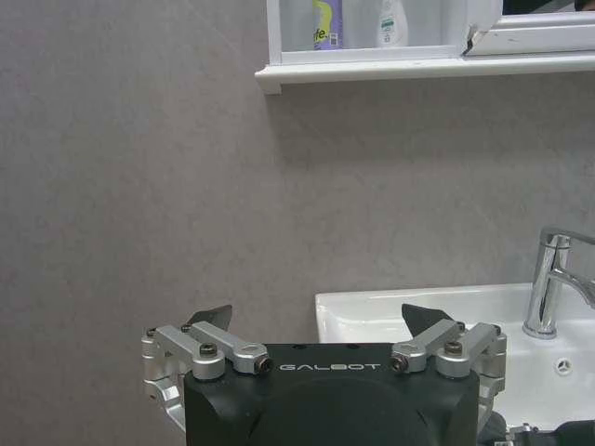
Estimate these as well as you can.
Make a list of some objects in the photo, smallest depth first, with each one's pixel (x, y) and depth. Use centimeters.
- purple and green bottle: [328, 34], 53.5 cm
- white plastic bottle: [392, 31], 53.8 cm
- white wall cabinet: [447, 37], 57.0 cm
- white sink: [549, 384], 59.3 cm
- chrome faucet: [550, 272], 60.1 cm

